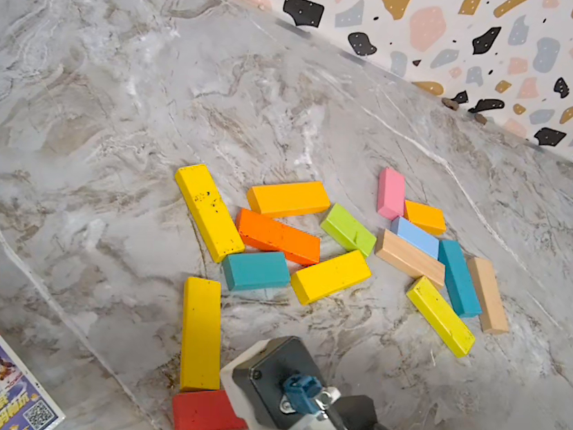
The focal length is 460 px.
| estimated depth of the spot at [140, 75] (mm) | 490 |
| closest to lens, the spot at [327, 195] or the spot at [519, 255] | spot at [327, 195] |
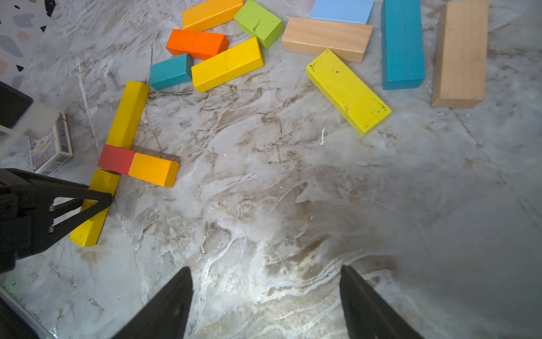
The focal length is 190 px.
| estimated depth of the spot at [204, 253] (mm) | 205 |
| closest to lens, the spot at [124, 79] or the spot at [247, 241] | spot at [247, 241] |
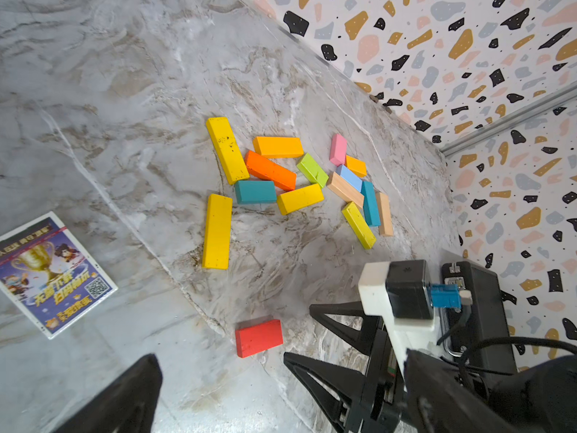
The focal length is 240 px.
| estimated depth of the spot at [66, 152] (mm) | 253 |
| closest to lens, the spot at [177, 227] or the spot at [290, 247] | spot at [177, 227] |
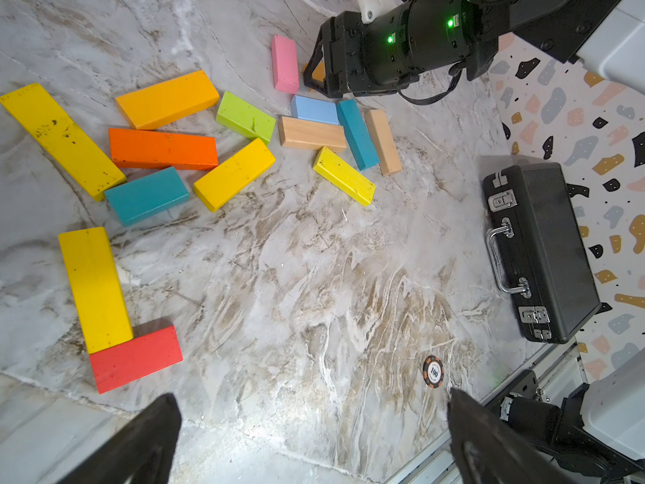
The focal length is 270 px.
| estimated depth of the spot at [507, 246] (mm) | 493 |
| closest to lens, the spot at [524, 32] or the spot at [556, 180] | spot at [524, 32] |
